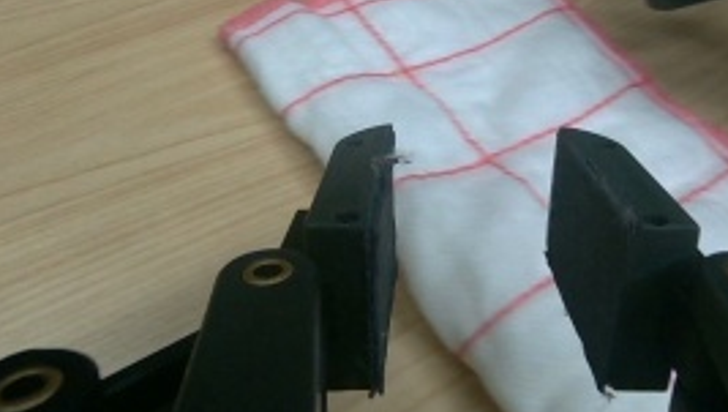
**The point at (587,407) — depth? Answer in a sentence.**
Seen from the camera, the point at (587,407) lies at a depth of 13.5 centimetres.

**The cloth at (483,91) — depth? Answer in a sentence.**
Seen from the camera, the cloth at (483,91) lies at a depth of 19.8 centimetres.

**The point at (723,402) — depth? Answer in a sentence.**
Seen from the camera, the point at (723,402) lies at a depth of 6.4 centimetres.

**The point at (47,222) — depth? Answer in a sentence.**
Seen from the camera, the point at (47,222) lies at a depth of 16.9 centimetres.

**The point at (244,28) — depth? Answer in a sentence.**
Seen from the camera, the point at (244,28) lies at a depth of 20.1 centimetres.

